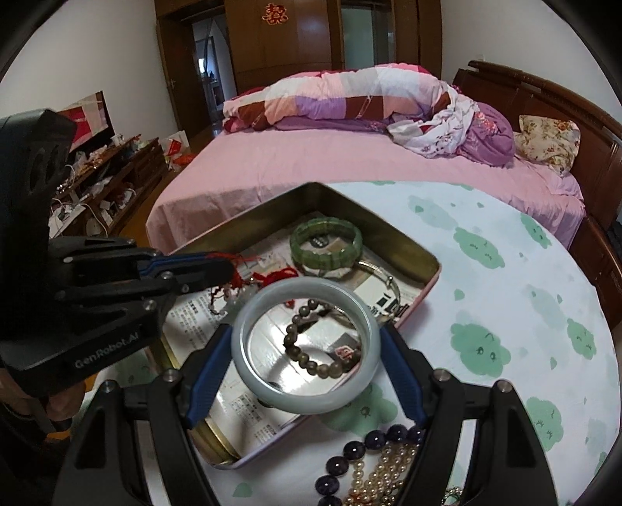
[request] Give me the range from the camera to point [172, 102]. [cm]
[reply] Point [172, 102] sits 220.2 centimetres from the camera.
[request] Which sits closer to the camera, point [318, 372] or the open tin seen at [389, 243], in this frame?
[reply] Measured from the camera, the closer of point [318, 372] and the open tin seen at [389, 243] is point [318, 372].
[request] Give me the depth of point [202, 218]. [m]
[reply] The camera sees point [202, 218] at a depth of 0.662 metres.
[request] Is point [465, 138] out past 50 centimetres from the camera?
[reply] Yes.
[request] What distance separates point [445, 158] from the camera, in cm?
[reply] Point [445, 158] is at a depth of 69.3 centimetres.
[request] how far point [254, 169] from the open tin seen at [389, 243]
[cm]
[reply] The vector from point [254, 169] to the open tin seen at [389, 243] has a length of 61.5 centimetres.
